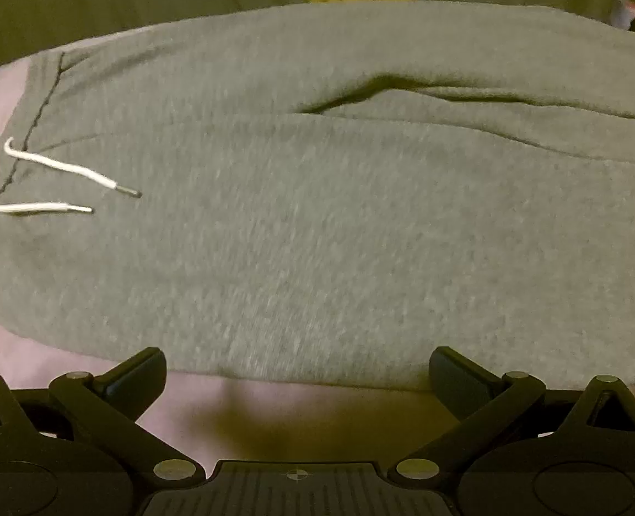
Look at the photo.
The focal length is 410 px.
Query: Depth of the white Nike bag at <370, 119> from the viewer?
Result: White Nike bag not found.
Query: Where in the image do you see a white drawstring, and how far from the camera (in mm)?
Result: <21, 208>, 251 millimetres
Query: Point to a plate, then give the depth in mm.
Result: Not visible.
